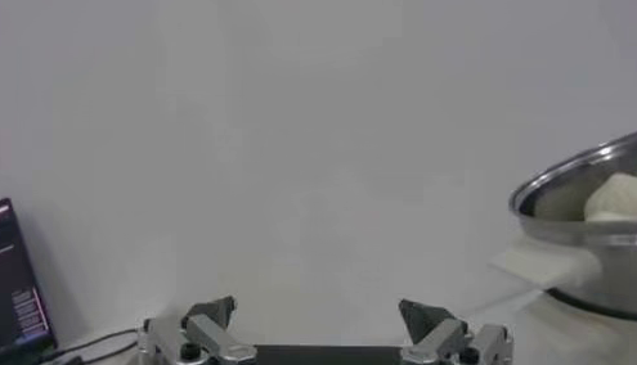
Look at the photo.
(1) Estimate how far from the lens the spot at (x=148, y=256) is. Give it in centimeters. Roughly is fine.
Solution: approx. 69 cm
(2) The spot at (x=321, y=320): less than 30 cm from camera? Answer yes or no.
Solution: no
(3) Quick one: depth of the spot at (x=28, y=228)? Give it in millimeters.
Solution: approx. 691 mm
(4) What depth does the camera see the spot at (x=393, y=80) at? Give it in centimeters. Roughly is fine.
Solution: approx. 66 cm
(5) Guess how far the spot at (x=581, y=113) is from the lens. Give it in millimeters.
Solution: approx. 651 mm
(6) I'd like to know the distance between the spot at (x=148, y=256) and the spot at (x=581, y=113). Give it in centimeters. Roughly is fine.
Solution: approx. 71 cm
